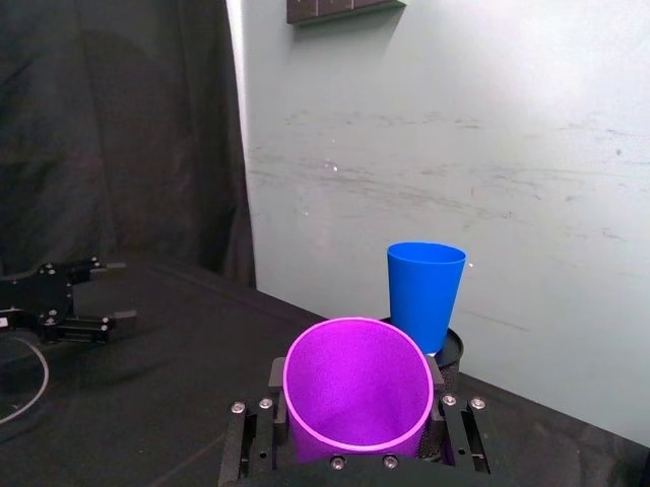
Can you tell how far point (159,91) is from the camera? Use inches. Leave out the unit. 33.6
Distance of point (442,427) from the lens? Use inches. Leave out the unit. 5.4
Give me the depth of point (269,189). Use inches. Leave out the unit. 41.1
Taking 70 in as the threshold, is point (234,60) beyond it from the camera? no
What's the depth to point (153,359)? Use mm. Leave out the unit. 479
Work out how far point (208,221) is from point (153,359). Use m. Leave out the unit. 0.580
